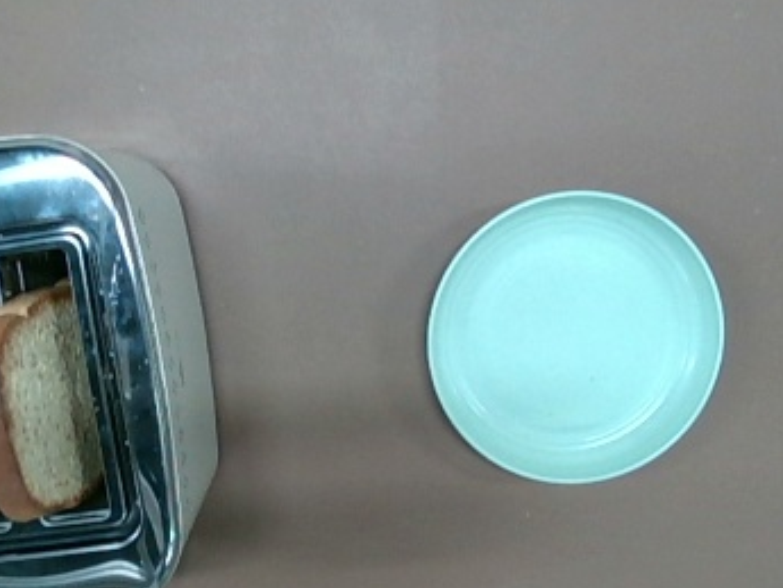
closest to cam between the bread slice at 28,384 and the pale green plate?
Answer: the bread slice
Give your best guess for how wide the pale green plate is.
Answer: ~19.9 centimetres
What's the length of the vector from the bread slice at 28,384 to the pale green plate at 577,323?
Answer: ~37.2 centimetres
